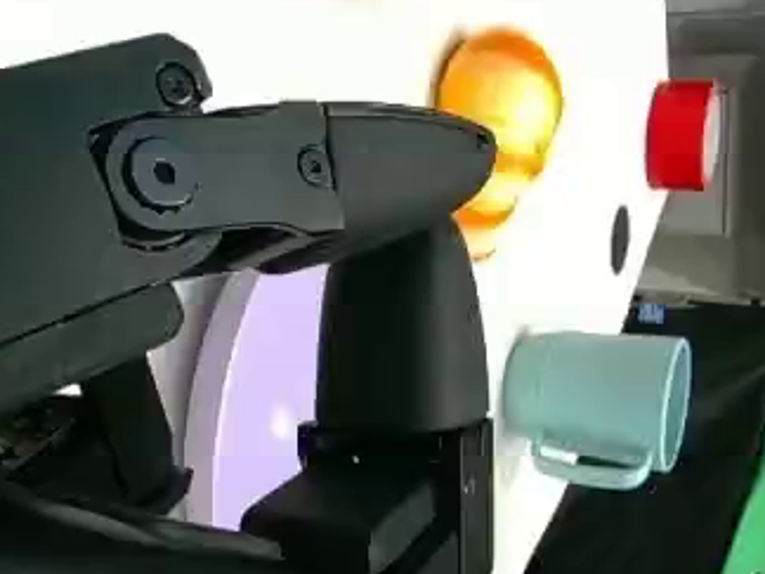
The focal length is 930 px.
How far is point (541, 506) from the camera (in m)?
0.641
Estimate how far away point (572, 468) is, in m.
0.524
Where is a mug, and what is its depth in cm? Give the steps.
Location: (598, 402)
Opposite edges: (504, 406), (686, 415)
Size in the image = sqrt((686 - 504)^2 + (415 - 406)^2) = 182 px
True size ≈ 11.2 cm
Depth = focal length * true size / size in the image = 930 * 11.2 / 182 = 57.2 cm
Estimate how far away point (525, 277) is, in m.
0.558
